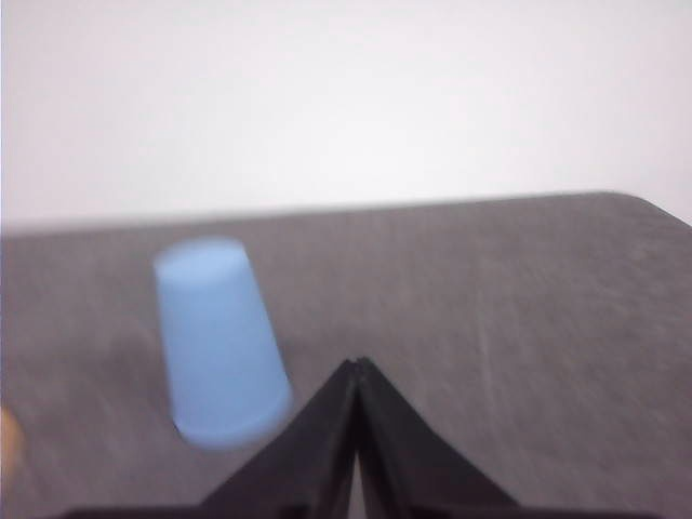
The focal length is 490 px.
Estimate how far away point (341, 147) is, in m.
0.715
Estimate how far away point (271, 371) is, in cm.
34.0
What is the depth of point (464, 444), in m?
0.293
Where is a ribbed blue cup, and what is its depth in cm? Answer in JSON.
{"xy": [229, 386], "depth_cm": 31.7}
